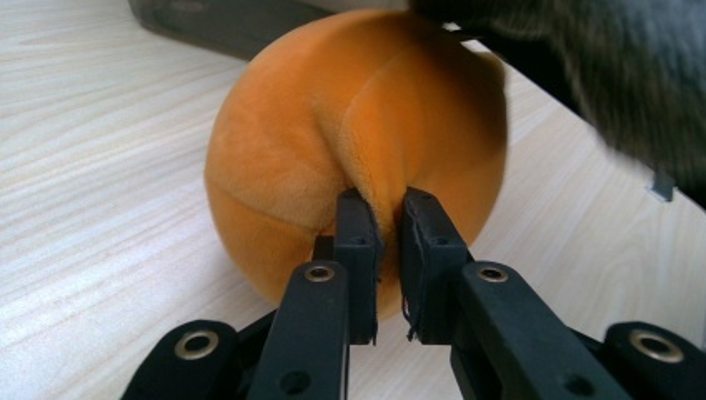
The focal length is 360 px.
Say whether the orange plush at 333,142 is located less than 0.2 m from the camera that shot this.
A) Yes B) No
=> A
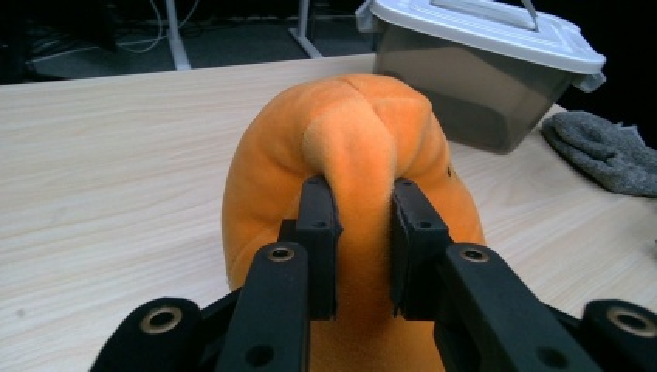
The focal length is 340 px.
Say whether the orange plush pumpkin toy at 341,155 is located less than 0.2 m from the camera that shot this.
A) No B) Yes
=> B
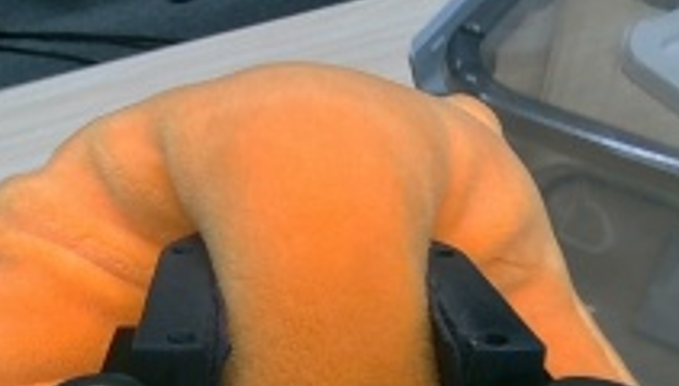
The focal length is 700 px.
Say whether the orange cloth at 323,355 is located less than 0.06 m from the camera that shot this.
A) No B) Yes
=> A
